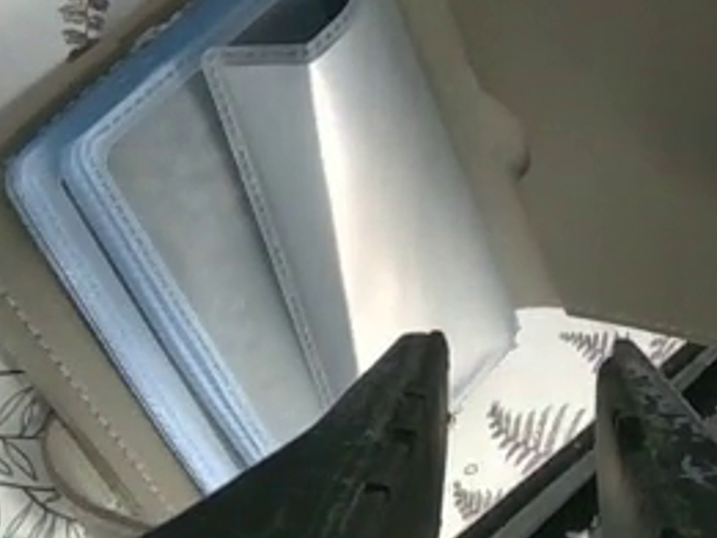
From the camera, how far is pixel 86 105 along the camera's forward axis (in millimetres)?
166

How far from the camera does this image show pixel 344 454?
0.10 m

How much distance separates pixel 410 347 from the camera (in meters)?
0.14

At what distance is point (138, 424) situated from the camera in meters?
0.19

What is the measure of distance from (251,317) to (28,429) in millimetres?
36

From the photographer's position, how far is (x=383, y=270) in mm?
199

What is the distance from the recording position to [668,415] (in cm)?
11.0

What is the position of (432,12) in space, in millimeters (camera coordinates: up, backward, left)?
(43, -195, -13)

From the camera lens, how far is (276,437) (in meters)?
0.20

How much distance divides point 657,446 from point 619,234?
0.373ft

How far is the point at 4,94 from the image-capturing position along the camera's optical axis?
6.62 inches

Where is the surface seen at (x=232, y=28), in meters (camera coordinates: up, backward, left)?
(0.035, -0.173, 0.018)

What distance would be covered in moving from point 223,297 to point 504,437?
0.12m

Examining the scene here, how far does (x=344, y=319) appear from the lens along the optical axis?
196 millimetres

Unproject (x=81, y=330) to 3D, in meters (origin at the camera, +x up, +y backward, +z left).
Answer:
(-0.009, -0.176, 0.039)
